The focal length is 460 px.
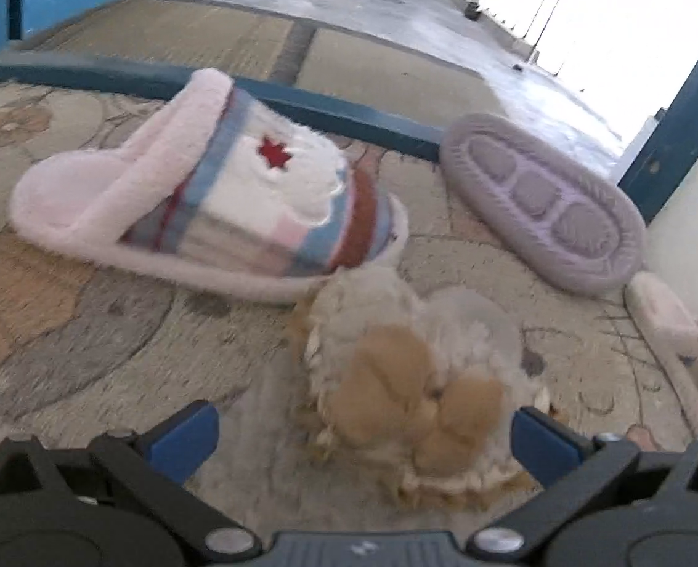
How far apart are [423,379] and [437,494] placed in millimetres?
51

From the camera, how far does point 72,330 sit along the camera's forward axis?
0.225 m

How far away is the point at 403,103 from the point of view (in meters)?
0.693

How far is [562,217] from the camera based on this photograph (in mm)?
364

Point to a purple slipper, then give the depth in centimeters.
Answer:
(539, 203), 37.5 centimeters

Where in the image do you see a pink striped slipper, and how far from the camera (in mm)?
(214, 190), 238 mm

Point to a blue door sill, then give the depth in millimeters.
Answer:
(330,114), 446 millimeters

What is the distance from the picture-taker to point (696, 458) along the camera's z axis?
6.9 cm

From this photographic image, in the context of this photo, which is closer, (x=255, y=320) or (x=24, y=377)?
(x=24, y=377)

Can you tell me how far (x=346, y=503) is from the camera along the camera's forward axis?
16.4 cm

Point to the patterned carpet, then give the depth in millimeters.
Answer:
(22,320), 217 millimeters

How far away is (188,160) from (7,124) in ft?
0.912

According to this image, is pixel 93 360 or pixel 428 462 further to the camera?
pixel 93 360

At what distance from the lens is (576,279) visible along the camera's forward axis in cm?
35.9

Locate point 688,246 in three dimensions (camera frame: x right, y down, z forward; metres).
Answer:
(0.412, -0.049, 0.447)

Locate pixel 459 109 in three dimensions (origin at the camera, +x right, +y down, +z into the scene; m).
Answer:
(0.192, -0.309, 0.756)

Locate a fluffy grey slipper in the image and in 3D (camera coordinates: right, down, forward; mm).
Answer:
(411,375), at (23, 33, 164)

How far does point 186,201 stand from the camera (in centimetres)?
23.4

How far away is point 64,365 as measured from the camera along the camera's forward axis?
8.22 inches

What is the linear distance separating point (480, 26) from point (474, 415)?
1963mm

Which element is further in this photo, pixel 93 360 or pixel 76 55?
pixel 76 55

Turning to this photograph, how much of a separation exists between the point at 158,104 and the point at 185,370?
308 mm
